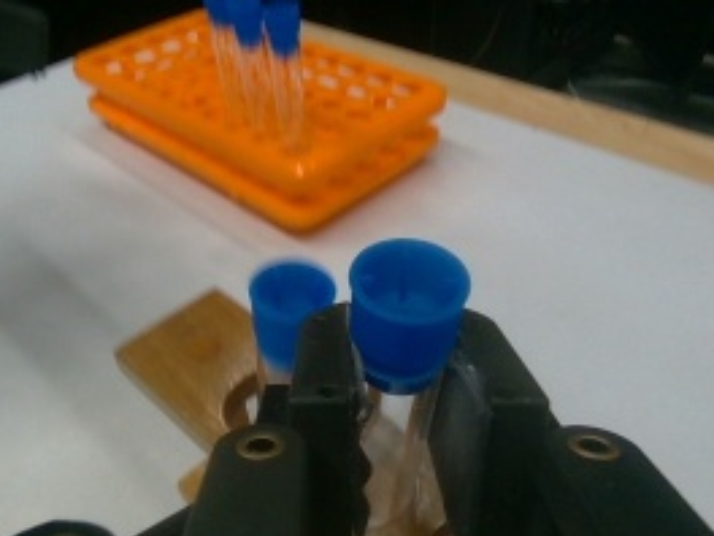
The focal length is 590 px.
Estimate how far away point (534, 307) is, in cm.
27.9
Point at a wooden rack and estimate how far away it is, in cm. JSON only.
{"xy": [179, 358], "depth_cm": 15.3}
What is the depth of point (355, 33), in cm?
160.0
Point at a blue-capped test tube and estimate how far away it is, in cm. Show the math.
Pixel: (293, 307)
Edge pixels: (257, 350), (307, 263)
Span in pixels = sqrt((307 - 257)^2 + (350 - 263)^2) = 100 px
Real span: about 1.7 cm
Depth = focal length * real span / span in pixels = 590 * 1.7 / 100 = 10.0 cm
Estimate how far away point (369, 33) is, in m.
1.580
